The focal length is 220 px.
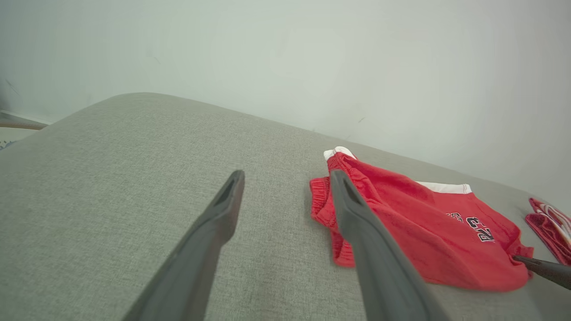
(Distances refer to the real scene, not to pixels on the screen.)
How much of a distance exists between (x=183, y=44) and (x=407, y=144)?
647mm

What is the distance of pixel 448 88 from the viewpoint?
52.7 cm

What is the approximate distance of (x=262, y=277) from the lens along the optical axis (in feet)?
0.562

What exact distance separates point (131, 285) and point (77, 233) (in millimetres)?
65

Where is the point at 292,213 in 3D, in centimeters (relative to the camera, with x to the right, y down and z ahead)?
(0.9, 6.1, 22.5)

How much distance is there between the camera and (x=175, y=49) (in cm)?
50.5

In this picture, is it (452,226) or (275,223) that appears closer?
(275,223)

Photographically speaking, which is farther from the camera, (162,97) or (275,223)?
(162,97)

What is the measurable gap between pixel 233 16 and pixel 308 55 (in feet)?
0.609

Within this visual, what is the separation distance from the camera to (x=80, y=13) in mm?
469

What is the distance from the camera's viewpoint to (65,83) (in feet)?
1.819

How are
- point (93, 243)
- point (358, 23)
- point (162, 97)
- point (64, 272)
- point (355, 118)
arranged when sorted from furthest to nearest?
point (355, 118) → point (358, 23) → point (162, 97) → point (93, 243) → point (64, 272)

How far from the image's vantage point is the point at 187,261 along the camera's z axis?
0.203 feet

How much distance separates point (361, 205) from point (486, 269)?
253mm

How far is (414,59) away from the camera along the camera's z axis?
1.626 feet

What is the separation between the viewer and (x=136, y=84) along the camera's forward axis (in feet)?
1.808

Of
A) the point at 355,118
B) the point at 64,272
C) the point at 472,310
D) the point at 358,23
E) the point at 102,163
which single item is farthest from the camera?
the point at 355,118

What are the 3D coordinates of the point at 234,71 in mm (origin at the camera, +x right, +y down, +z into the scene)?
(-119, -207, 525)

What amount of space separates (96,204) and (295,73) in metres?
0.460

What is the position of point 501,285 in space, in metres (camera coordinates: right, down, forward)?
(0.220, 0.131, 0.201)

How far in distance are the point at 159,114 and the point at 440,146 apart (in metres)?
0.705

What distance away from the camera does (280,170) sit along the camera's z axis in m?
0.276

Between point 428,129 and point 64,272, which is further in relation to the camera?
point 428,129
